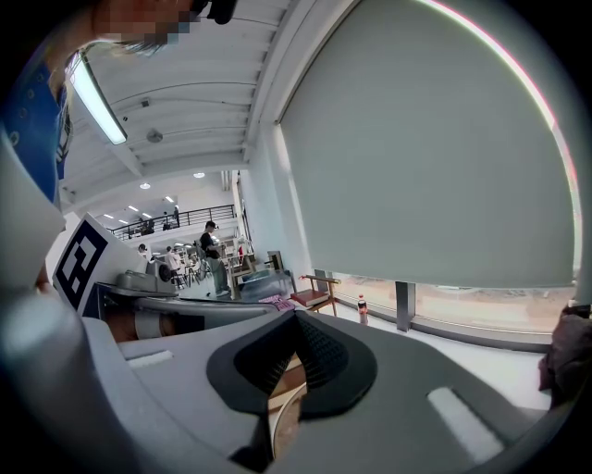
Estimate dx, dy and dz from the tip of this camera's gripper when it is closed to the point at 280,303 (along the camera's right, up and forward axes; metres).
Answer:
(-0.092, -0.364, 0.771)

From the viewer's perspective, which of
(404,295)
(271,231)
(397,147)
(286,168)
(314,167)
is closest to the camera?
(397,147)

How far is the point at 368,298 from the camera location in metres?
1.088

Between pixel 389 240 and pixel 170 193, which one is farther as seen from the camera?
pixel 170 193

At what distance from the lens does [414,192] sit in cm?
49.6

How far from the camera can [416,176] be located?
1.538 feet

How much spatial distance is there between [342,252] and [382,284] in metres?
0.415

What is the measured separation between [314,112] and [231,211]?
413.3cm

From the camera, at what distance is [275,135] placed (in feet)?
4.801

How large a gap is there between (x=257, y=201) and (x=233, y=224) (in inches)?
104.27

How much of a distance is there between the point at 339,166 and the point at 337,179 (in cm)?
9.0

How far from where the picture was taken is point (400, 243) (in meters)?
0.608

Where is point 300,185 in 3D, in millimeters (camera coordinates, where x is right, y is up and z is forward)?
(44, 544, 1350)

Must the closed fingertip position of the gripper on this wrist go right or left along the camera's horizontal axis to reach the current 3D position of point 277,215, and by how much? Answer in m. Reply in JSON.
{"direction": "left", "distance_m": 0.195}

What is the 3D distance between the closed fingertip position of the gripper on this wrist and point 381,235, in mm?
764

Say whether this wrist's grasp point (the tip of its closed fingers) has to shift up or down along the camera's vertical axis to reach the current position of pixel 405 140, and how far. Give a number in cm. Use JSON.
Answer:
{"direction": "up", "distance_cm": 50.4}

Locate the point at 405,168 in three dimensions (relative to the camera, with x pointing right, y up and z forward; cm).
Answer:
(50.1, 32.8, 50.2)

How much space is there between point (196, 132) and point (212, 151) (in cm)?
52.9

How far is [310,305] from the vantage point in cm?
77.5

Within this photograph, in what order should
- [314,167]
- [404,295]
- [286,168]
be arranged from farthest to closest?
[286,168] > [314,167] > [404,295]

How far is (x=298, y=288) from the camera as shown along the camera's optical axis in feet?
4.614

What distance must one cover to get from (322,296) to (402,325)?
0.543 m

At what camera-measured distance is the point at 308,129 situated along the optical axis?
40.32 inches

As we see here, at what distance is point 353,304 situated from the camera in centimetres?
111.8

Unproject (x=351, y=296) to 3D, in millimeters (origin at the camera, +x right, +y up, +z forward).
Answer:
(541, -556, 1268)

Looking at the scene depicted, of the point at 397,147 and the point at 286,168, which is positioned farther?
the point at 286,168

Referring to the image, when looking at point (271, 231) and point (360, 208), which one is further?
point (271, 231)
